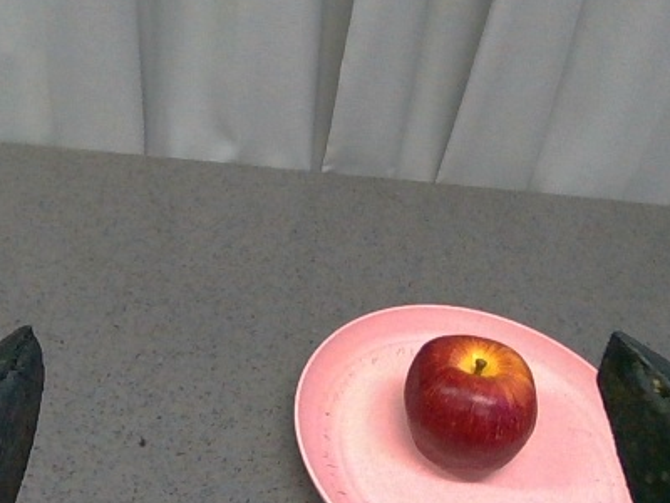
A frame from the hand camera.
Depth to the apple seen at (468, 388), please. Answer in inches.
15in.

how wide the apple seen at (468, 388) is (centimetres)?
7cm.

